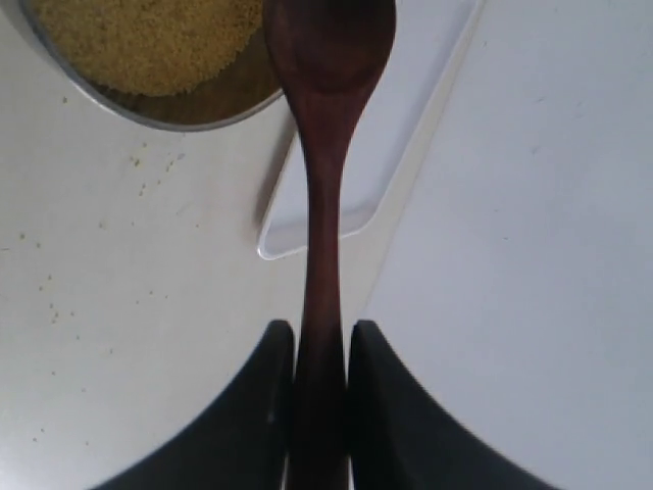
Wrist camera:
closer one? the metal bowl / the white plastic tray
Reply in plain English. The metal bowl.
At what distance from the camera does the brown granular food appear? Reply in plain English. Depth: 0.169 m.
